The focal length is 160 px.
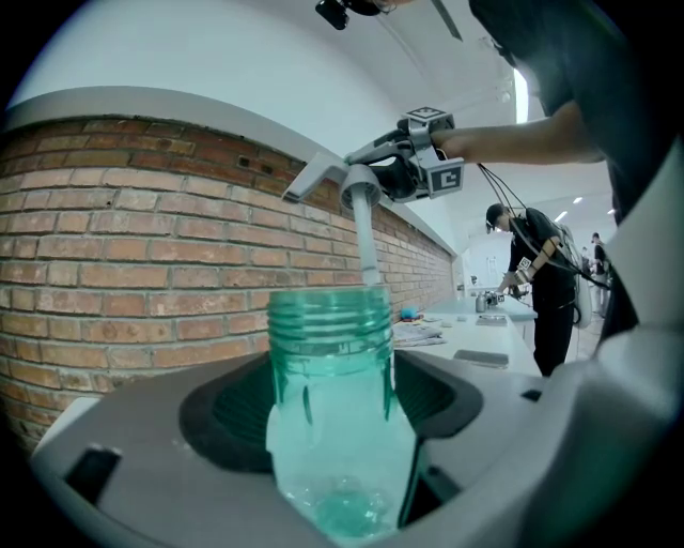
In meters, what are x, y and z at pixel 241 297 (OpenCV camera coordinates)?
(-0.250, 0.056, 0.369)

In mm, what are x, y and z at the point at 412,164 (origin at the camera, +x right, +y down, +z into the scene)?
(106, -164, 202)

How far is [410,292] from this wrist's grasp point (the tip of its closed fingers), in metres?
1.10

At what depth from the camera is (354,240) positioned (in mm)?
703

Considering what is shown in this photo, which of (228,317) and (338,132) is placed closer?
(228,317)

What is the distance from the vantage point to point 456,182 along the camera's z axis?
0.19m

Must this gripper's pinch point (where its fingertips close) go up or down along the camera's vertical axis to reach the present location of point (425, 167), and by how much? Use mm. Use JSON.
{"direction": "up", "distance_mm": 197}

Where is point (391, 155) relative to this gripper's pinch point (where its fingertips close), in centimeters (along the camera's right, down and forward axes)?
(7.5, -24.7, 11.3)

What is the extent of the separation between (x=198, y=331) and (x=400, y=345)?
62.0 centimetres

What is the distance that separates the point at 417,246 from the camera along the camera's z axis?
127.3cm

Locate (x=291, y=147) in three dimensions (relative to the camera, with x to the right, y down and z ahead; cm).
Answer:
(-15.4, -39.8, 41.8)

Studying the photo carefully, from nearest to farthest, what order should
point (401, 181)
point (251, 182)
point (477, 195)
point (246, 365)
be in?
1. point (246, 365)
2. point (401, 181)
3. point (251, 182)
4. point (477, 195)

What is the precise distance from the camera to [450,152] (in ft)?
0.57

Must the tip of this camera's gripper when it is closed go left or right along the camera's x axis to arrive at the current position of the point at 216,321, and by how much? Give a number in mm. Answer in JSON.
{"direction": "left", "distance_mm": 300}

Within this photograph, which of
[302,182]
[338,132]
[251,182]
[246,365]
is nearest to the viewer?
[246,365]

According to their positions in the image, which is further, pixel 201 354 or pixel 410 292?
pixel 410 292

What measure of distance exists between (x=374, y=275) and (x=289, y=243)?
1.185 ft

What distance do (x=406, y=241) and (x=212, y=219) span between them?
1126mm

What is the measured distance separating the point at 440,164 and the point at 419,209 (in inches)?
39.06

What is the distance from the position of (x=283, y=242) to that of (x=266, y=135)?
1.070 ft

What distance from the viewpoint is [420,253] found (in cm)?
131.5

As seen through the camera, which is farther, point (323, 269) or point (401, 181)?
point (323, 269)

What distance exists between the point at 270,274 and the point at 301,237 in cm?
16.5

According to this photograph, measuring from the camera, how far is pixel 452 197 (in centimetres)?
253.2

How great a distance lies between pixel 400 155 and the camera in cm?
22.1

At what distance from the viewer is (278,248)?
1.500 ft

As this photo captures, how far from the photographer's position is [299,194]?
0.18 m
